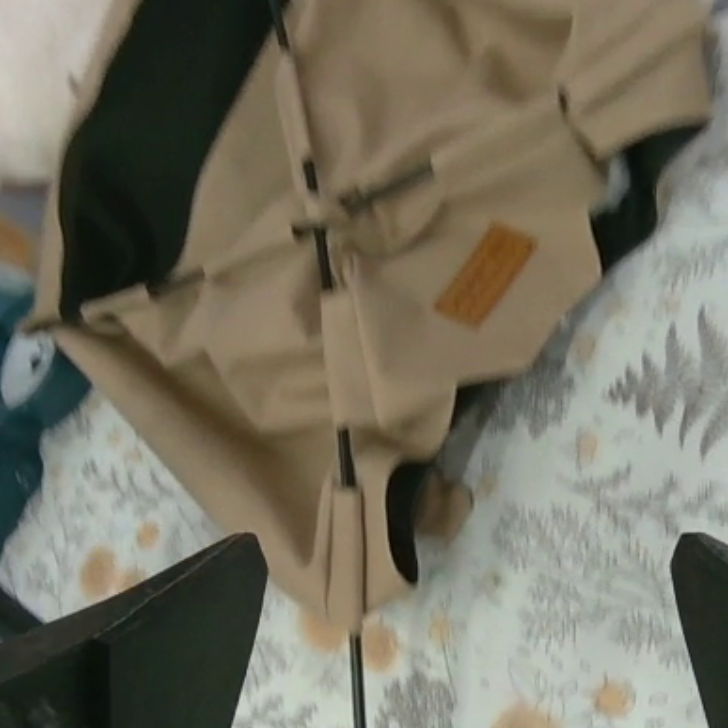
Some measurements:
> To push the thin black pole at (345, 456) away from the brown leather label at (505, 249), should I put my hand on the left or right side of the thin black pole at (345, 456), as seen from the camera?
right
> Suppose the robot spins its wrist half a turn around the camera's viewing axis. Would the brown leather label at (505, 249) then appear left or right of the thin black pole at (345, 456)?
left
